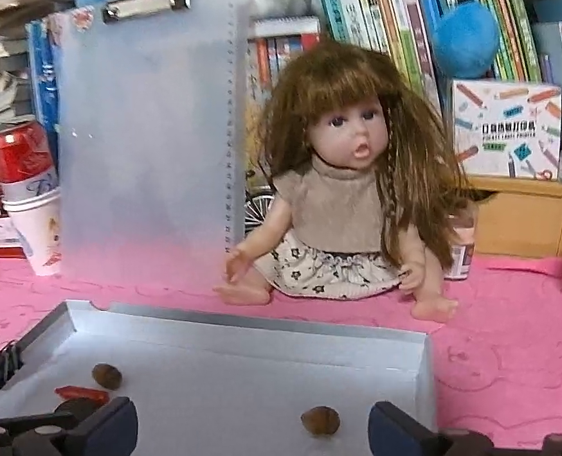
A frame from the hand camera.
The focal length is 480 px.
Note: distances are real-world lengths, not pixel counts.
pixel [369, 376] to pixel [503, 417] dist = 10.0 cm.
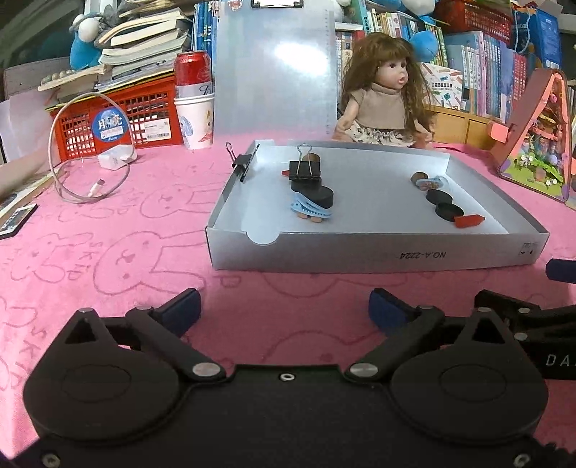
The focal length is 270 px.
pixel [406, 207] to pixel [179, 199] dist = 24.9 cm.
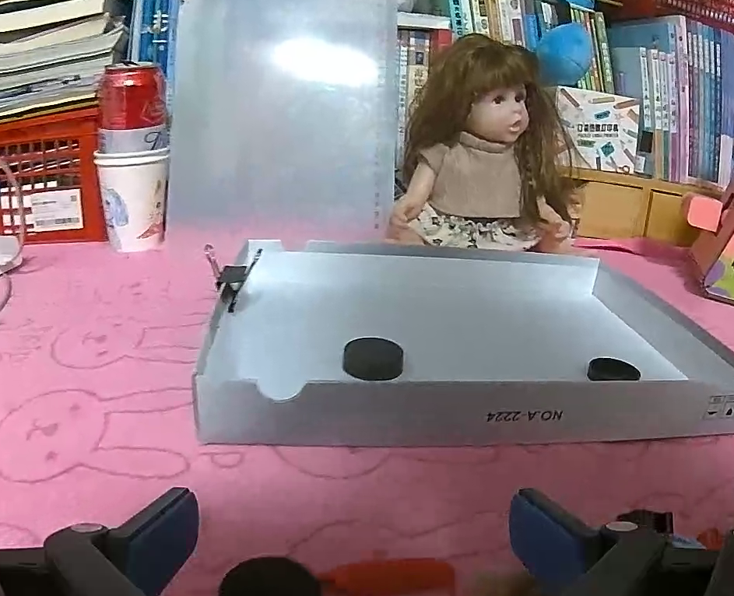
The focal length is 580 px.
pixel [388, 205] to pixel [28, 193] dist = 39.1 cm.
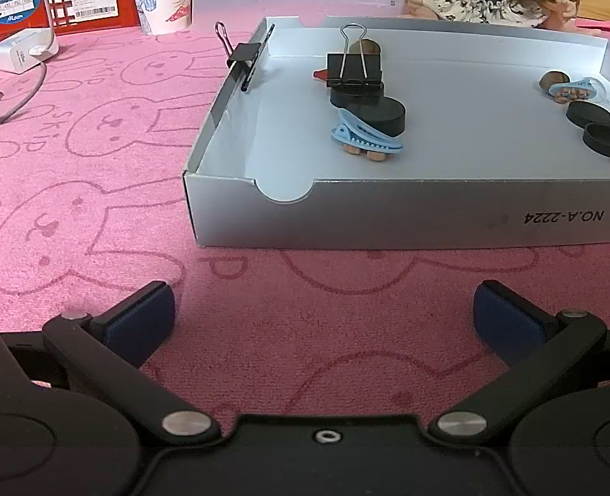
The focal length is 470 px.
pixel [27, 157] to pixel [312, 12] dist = 31.1 cm.
